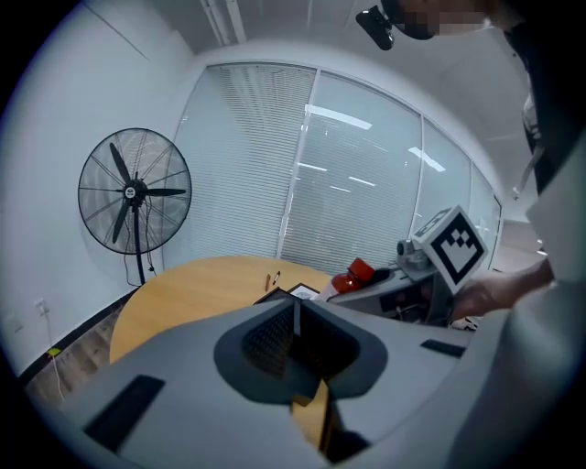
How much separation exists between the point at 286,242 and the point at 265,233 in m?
0.170

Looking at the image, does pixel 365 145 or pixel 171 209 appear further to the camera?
pixel 365 145

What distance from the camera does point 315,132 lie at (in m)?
0.895

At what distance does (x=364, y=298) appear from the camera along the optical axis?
12.8cm

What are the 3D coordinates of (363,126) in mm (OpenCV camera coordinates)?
(560, -876, 894)

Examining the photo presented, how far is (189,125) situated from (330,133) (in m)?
1.174

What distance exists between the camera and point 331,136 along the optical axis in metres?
0.905

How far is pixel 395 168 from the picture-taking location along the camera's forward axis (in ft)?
3.135

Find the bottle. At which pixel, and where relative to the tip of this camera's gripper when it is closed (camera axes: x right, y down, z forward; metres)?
(352, 274), offset (0.065, -0.002, 0.053)

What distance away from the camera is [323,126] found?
890 millimetres

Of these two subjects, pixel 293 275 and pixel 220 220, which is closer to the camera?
pixel 293 275

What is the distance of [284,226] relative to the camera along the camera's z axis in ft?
3.274

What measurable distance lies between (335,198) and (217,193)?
2.903 feet

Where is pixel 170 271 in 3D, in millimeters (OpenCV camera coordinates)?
(-546, 166, 474)

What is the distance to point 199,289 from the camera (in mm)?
442

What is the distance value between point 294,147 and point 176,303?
1097mm

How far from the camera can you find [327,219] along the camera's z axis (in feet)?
3.285

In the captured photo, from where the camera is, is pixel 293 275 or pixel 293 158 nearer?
pixel 293 275
